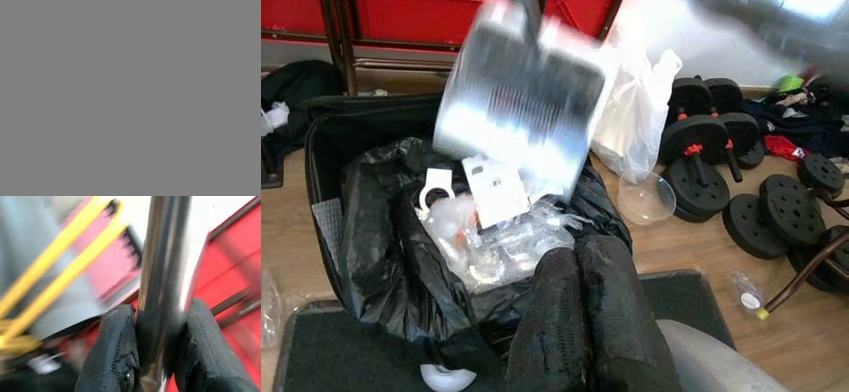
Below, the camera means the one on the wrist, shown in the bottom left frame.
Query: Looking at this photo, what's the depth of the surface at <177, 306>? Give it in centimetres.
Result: about 6.8 cm
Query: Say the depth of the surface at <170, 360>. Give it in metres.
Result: about 0.080 m
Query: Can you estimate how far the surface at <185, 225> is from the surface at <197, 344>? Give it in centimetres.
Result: about 3.5 cm
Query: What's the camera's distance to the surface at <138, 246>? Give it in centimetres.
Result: about 88.6 cm
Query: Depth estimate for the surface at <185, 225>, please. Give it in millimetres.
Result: about 62 mm
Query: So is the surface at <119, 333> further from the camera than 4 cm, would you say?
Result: yes
